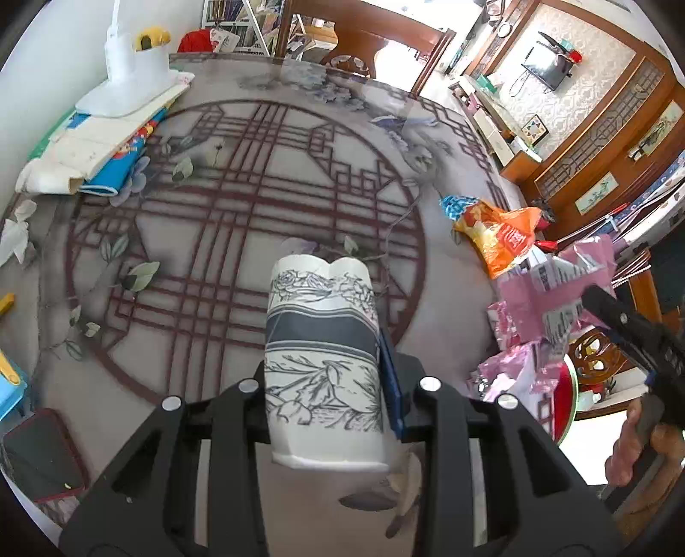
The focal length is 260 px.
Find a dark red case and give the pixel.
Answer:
[43,454]

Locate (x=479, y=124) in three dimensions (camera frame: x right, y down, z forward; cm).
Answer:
(161.1, -166.7, 241.7)

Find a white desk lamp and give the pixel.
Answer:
(124, 86)

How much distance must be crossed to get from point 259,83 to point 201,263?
0.369 meters

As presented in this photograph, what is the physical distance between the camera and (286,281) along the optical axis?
0.101 meters

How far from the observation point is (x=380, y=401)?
8.3 centimetres

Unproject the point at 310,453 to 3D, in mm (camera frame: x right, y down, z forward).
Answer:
(-9, 54, 64)

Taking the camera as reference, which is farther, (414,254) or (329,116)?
(329,116)

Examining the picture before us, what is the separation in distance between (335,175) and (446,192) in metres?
0.180

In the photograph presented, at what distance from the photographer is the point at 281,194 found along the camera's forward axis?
0.906 ft

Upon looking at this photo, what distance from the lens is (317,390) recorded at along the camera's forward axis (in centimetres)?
7.5

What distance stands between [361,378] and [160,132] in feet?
1.292

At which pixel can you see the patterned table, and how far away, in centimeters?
[257,193], 26.8 centimeters

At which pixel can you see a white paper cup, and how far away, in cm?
(321, 334), 8.6 cm

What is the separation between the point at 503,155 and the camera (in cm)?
209.6

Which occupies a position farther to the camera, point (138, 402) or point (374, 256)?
point (374, 256)

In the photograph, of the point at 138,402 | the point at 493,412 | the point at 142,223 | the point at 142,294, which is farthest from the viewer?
the point at 142,223

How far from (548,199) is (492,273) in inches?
94.69

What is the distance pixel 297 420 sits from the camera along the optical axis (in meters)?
0.069

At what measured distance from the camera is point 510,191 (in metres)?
2.055

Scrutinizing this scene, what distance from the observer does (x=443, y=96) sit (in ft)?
9.022
